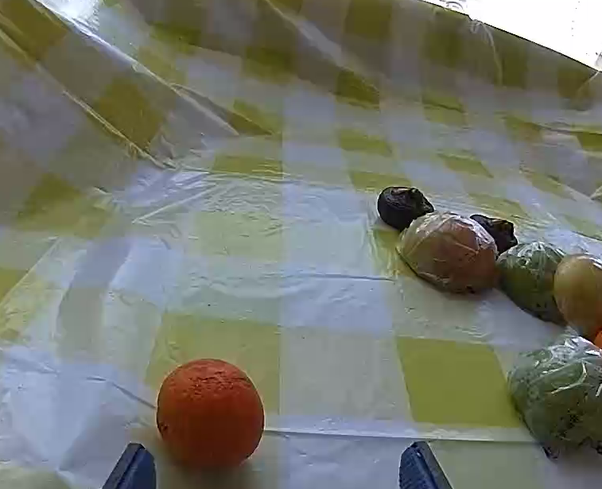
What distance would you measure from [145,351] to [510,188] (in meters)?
0.42

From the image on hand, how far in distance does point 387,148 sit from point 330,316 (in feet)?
1.01

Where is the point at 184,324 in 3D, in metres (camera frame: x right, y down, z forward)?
(-0.054, 0.036, 0.221)

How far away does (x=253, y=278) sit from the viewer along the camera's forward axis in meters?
0.26

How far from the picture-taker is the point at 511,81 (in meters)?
0.64

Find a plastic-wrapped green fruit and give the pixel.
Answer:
[568,393]

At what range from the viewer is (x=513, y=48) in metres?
0.62

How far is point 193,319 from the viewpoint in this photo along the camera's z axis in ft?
0.74

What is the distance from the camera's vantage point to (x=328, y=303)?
25.5cm

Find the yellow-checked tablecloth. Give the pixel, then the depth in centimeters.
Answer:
[135, 281], 23.6 centimeters

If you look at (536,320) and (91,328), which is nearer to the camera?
(91,328)

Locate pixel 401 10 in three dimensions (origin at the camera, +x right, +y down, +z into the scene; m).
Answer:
(0.132, -0.314, 0.590)

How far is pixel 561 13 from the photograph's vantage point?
60.1 cm

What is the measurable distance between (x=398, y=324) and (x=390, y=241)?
89mm

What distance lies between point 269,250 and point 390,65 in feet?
1.35

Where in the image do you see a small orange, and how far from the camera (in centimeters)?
(208, 413), 14.4 centimeters

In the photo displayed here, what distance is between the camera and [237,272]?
26.7 centimetres

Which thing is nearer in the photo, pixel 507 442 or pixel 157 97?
pixel 507 442

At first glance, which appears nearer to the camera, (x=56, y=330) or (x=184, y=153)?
(x=56, y=330)

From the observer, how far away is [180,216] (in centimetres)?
31.1
